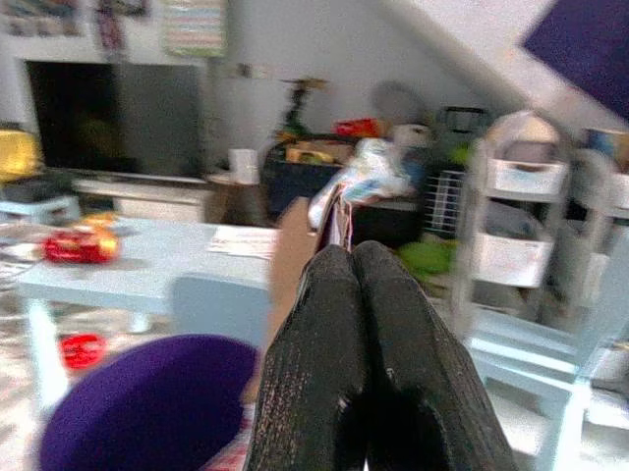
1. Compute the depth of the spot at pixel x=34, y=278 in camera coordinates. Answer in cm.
98 centimetres
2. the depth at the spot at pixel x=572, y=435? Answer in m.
0.99 metres
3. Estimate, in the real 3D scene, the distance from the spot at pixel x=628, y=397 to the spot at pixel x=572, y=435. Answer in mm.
460 millimetres
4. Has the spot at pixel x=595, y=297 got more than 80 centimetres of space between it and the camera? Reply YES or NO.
YES
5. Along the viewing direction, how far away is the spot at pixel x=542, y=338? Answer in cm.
113 centimetres
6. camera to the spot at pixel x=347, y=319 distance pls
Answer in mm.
63 millimetres
